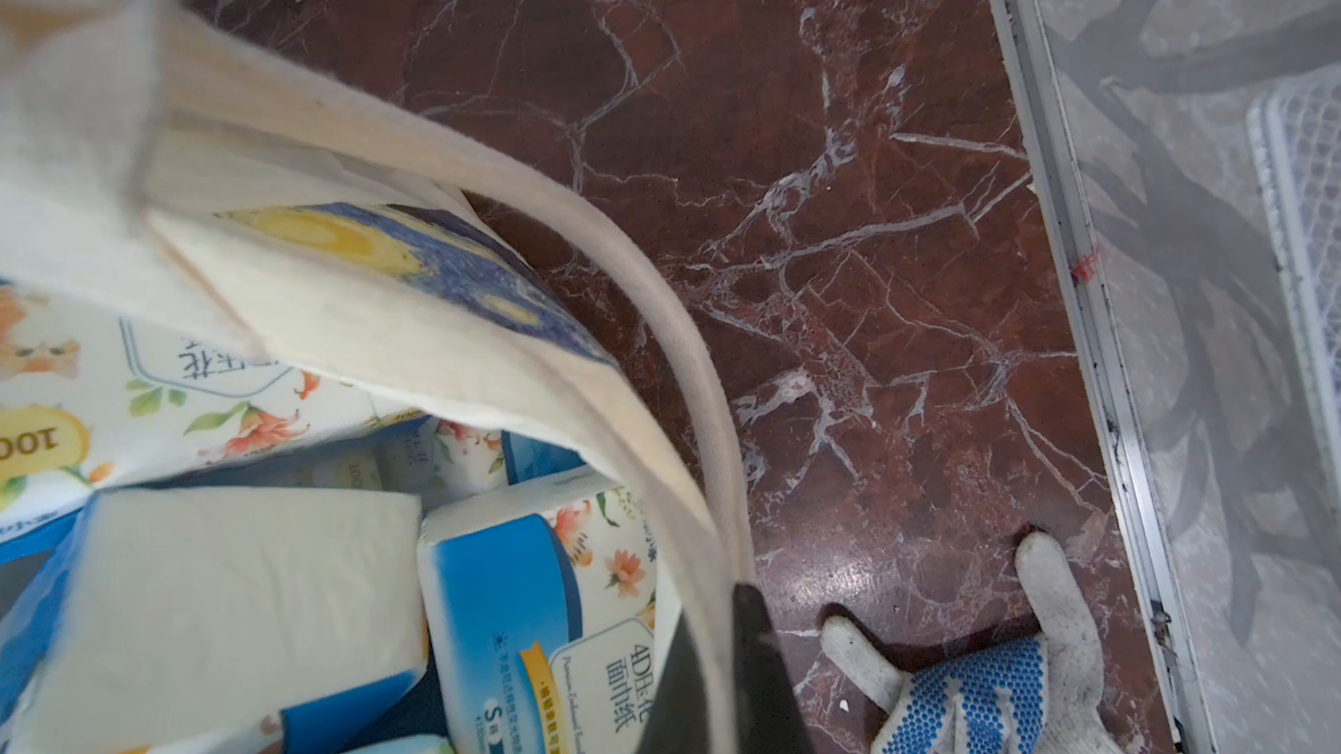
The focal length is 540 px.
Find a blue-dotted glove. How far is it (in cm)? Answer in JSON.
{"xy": [1000, 711], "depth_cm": 32.6}
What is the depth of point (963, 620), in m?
0.350
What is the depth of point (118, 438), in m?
0.155
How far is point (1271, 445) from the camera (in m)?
0.301
